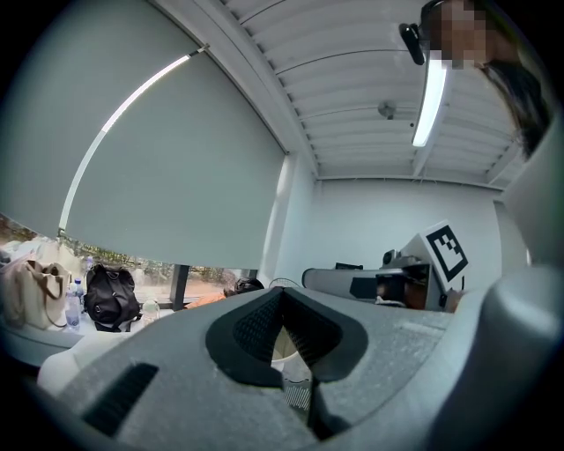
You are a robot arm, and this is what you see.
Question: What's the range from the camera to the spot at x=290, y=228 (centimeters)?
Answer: 184 centimeters

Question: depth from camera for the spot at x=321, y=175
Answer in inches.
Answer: 108 inches

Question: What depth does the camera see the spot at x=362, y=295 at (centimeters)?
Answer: 11 centimeters

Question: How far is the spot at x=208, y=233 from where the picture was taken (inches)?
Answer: 39 inches

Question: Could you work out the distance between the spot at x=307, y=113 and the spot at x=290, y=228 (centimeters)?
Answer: 170 centimeters

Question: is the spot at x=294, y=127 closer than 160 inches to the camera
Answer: Yes

